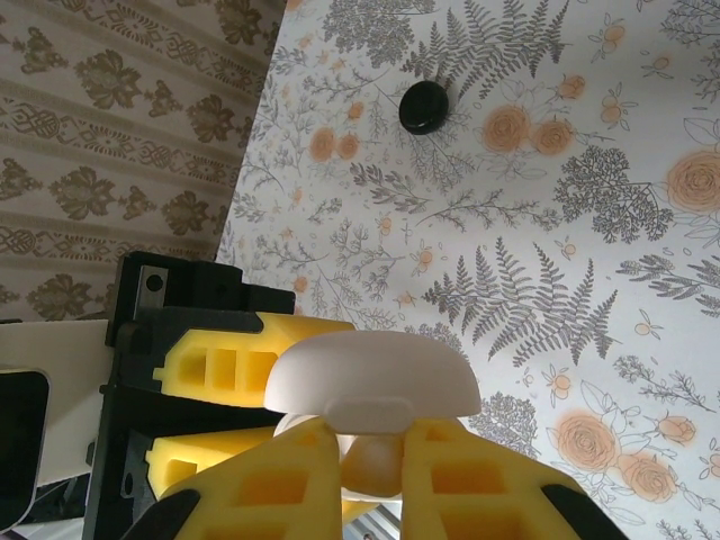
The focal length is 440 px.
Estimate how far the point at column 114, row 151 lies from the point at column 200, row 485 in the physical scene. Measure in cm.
roughly 59.9 centimeters

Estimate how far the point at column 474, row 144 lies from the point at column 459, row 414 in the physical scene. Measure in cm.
roughly 33.9 centimeters

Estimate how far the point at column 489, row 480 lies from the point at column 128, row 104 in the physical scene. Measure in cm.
roughly 62.1 centimeters

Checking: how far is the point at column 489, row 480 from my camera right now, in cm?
Estimated at 6.9 centimeters.

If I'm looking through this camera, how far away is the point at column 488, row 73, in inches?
The camera is 15.1 inches from the point at column 488, row 73.

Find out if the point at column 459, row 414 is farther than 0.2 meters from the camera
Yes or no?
No.

